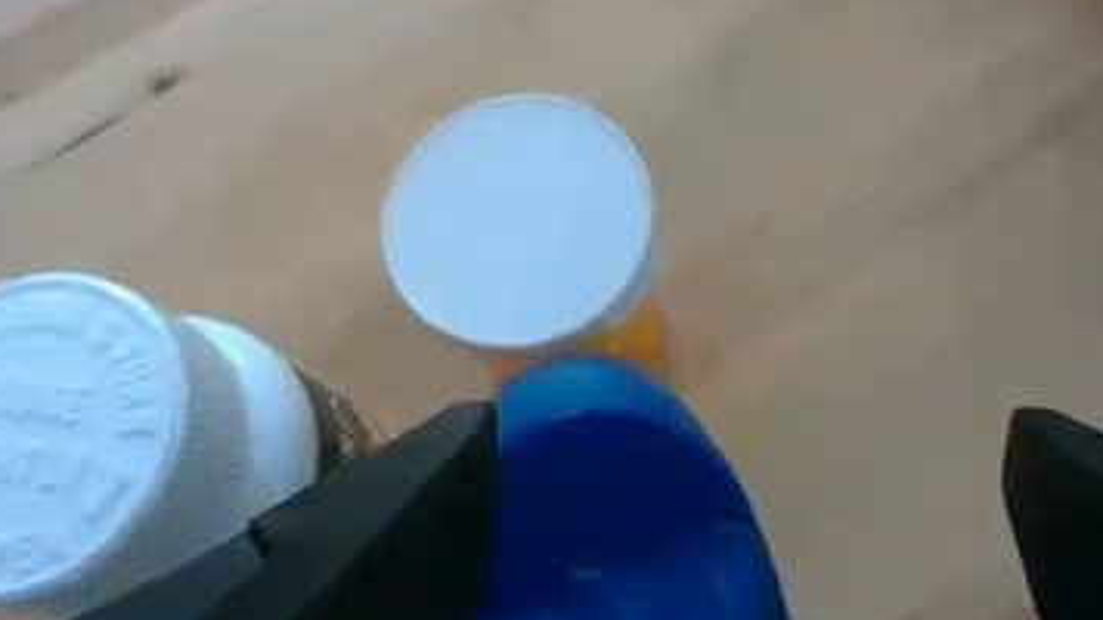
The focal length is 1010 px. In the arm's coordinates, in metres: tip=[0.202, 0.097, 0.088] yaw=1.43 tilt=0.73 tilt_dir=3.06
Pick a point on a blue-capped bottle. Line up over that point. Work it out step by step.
Blue-capped bottle: pixel (630, 599)
Where the gripper would land: (760, 564)
Error right in the picture: about -0.016 m
Error up in the picture: about -0.014 m
Picture right, in the arm's axes = (cos(yaw), sin(yaw)) = (cos(1.43), sin(1.43)) = (0.140, 0.990)
Picture up, in the arm's axes = (-sin(yaw), cos(yaw)) = (-0.990, 0.140)
Move = error right * picture right + error up * picture up = -0.016 * (0.140, 0.990) + (-0.014) * (-0.990, 0.140) = (0.012, -0.018) m
Goal = tip + move = (0.202, 0.097) + (0.012, -0.018) = (0.214, 0.079) m
Length of the move = sqrt(0.012^2 + (-0.018)^2) = 0.022 m
Lined up already (within 0.02 m)? 0.022 >= 0.02, so no
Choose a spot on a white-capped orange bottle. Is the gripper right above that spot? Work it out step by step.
White-capped orange bottle: pixel (522, 227)
Where the gripper would land: (760, 564)
Error right in the picture: about -0.039 m
Error up in the picture: about 0.046 m
Picture right, in the arm's axes = (cos(yaw), sin(yaw)) = (cos(1.43), sin(1.43)) = (0.140, 0.990)
Picture up, in the arm's axes = (-sin(yaw), cos(yaw)) = (-0.990, 0.140)
Move = error right * picture right + error up * picture up = -0.039 * (0.140, 0.990) + 0.046 * (-0.990, 0.140) = (-0.051, -0.032) m
Goal = tip + move = (0.202, 0.097) + (-0.051, -0.032) = (0.151, 0.065) m
Length of the move = sqrt((-0.051)^2 + (-0.032)^2) = 0.060 m
Lined up (within 0.02 m)? 0.060 >= 0.02, so no
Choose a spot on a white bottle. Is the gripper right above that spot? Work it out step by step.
White bottle: pixel (41, 432)
Where the gripper would land: (760, 564)
Error right in the picture: about -0.093 m
Error up in the picture: about 0.006 m
Picture right, in the arm's axes = (cos(yaw), sin(yaw)) = (cos(1.43), sin(1.43)) = (0.140, 0.990)
Picture up, in the arm's axes = (-sin(yaw), cos(yaw)) = (-0.990, 0.140)
Move = error right * picture right + error up * picture up = -0.093 * (0.140, 0.990) + 0.006 * (-0.990, 0.140) = (-0.019, -0.091) m
Goal = tip + move = (0.202, 0.097) + (-0.019, -0.091) = (0.183, 0.006) m
Length of the move = sqrt((-0.019)^2 + (-0.091)^2) = 0.093 m
Lined up (within 0.02 m)? 0.093 >= 0.02, so no
